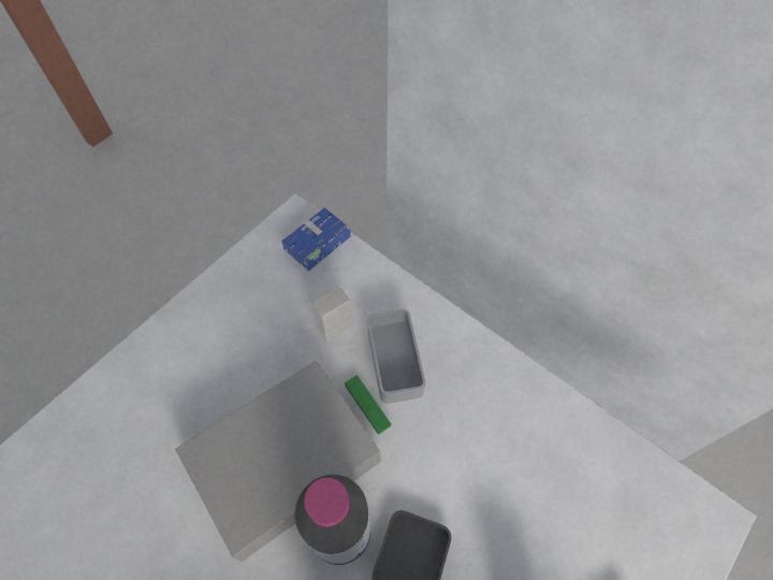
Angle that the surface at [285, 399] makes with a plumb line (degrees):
90
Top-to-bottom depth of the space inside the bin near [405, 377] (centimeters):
2.5
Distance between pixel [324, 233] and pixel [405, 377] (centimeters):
19.3
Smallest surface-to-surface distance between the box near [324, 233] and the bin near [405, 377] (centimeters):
10.0
